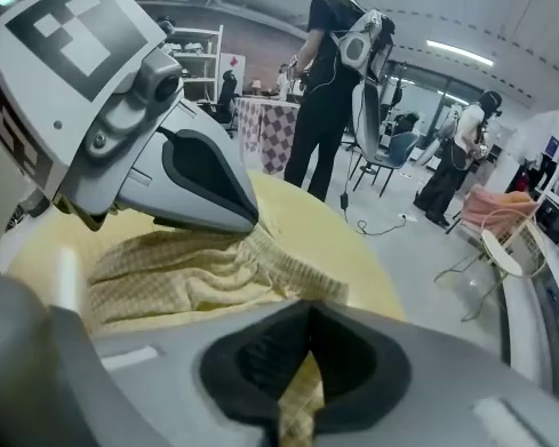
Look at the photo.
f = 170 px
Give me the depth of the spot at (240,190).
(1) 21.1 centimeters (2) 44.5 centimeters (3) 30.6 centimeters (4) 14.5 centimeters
4
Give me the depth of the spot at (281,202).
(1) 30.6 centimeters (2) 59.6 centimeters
1
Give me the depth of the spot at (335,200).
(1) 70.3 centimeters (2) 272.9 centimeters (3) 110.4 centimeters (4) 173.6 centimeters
4
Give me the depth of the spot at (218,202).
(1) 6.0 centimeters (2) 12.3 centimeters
2
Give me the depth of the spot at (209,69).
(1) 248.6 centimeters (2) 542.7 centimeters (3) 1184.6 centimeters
1
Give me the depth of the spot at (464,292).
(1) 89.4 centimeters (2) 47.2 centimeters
1
